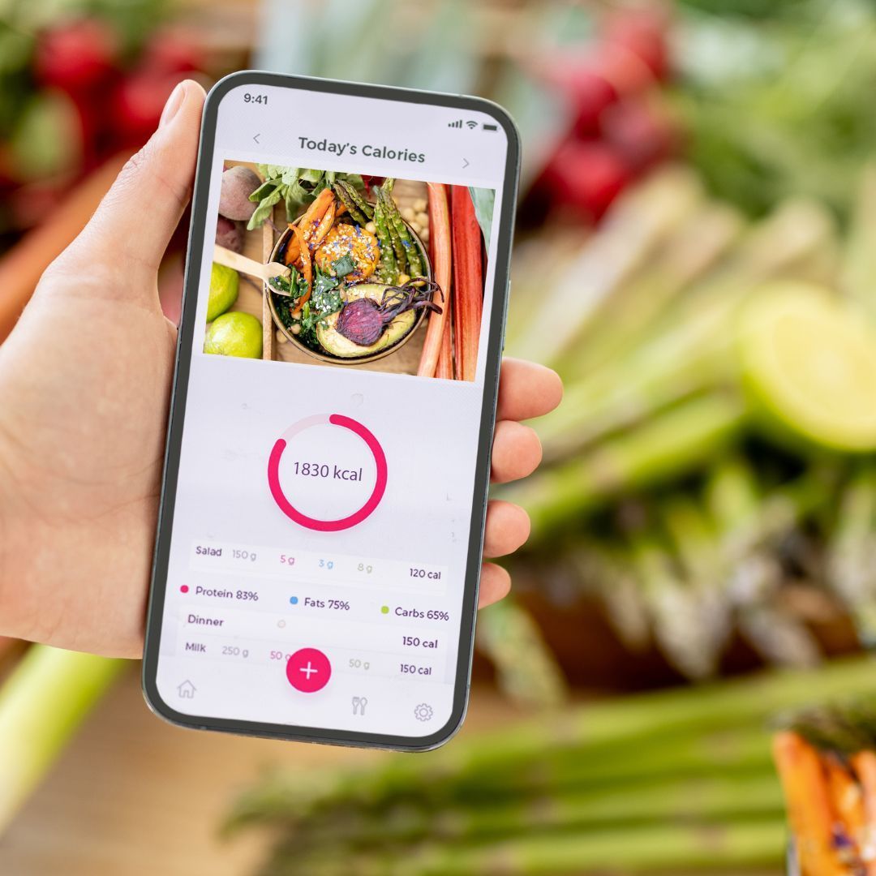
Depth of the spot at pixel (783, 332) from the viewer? 47.5 centimetres
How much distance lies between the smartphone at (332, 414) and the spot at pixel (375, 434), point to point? 1.1 centimetres
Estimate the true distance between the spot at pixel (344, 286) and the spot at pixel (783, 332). 19.5 centimetres
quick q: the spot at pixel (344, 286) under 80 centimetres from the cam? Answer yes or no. Yes
